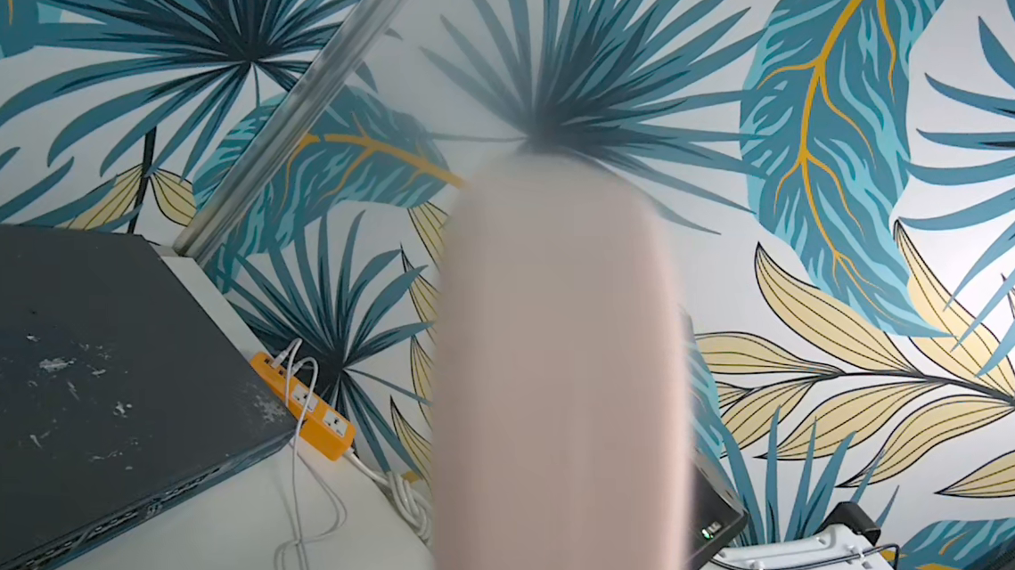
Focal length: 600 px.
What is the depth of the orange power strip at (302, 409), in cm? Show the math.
Physical span ≈ 14.6 cm
Opposite edges: (255, 370), (348, 448)
Apparent span = sqrt((348 - 255)^2 + (448 - 370)^2) = 121 px
Distance = focal length * physical span / apparent span = 600 * 14.6 / 121 = 72.4 cm
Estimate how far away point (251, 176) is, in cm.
84.8
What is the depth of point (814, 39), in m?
0.69
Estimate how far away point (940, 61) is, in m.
0.67
